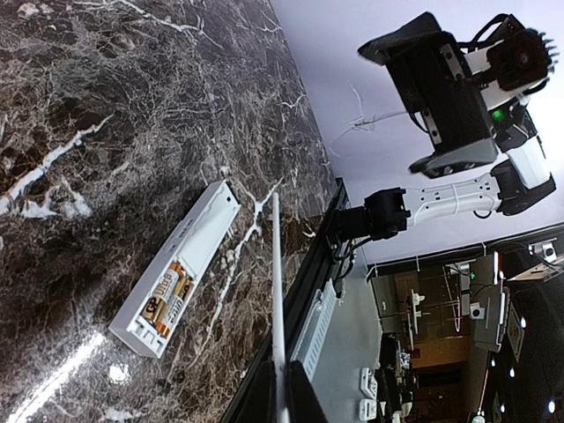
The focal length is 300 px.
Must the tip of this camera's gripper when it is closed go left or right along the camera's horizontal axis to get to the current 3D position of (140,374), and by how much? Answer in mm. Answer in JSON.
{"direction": "left", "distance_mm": 86}

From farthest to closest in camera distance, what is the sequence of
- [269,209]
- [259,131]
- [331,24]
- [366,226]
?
1. [331,24]
2. [366,226]
3. [259,131]
4. [269,209]

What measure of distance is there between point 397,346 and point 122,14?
12.673 feet

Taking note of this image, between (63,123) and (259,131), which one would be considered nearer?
(63,123)

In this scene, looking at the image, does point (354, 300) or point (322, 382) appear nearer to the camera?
point (322, 382)

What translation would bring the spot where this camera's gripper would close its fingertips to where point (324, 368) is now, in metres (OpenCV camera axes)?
(0.074, 0.183, 0.323)

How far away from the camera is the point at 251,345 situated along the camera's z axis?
0.270m

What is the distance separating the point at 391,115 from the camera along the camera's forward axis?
0.690 metres

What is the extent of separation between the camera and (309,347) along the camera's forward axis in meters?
0.380

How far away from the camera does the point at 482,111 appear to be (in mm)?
191

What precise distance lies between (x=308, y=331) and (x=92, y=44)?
400 mm

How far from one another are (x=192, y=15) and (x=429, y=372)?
531.4cm

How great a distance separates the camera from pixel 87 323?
0.136 meters

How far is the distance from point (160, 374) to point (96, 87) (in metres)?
0.196

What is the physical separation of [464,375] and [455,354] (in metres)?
0.468

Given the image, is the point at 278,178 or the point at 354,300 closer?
the point at 278,178

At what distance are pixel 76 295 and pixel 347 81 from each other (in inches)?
28.29

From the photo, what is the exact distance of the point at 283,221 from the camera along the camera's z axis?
39.5 centimetres

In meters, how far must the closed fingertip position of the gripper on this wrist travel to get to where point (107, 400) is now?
0.116

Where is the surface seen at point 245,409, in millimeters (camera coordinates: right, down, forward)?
(-7, 49, 64)

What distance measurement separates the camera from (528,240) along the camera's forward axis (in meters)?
0.643

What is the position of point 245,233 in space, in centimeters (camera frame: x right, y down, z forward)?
(-3.0, 2.1, 30.6)

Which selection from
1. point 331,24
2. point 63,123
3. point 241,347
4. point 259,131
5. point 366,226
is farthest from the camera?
point 331,24

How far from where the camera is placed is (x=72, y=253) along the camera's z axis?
0.138 m

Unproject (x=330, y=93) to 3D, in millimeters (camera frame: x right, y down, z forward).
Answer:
(140, -296, 707)

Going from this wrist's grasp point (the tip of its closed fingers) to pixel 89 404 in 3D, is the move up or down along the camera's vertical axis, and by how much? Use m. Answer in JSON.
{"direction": "down", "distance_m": 0.050}

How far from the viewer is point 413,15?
56.5 cm
